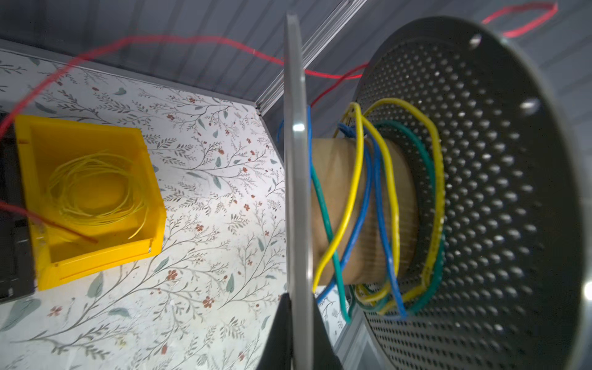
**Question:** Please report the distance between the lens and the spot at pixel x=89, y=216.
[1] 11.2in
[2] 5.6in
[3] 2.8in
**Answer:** 1

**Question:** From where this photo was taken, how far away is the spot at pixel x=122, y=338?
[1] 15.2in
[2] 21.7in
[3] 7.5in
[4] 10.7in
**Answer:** 4

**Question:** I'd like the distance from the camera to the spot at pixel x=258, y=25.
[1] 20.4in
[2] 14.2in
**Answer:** 1

